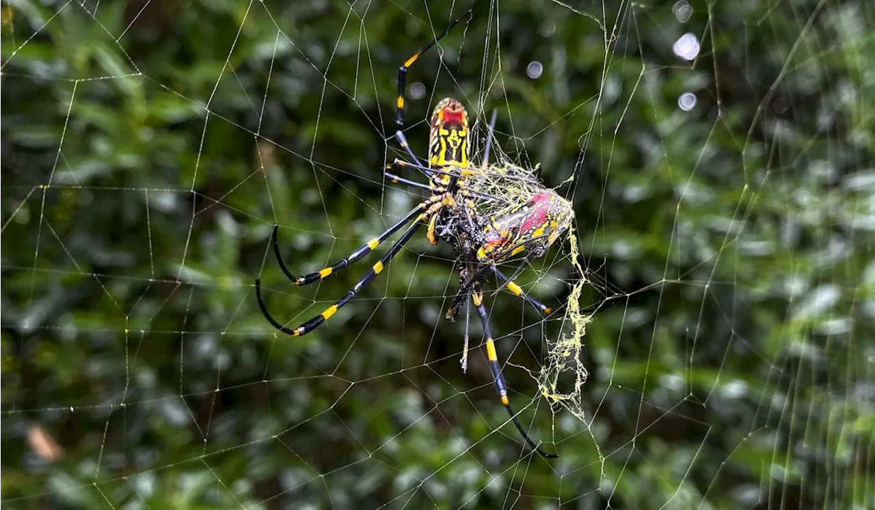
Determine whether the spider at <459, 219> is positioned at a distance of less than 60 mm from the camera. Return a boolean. false
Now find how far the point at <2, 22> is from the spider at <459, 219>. 10.2 cm
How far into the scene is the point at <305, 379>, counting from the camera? 16.0 cm
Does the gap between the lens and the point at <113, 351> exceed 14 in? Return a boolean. false
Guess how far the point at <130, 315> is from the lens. 14.5 cm
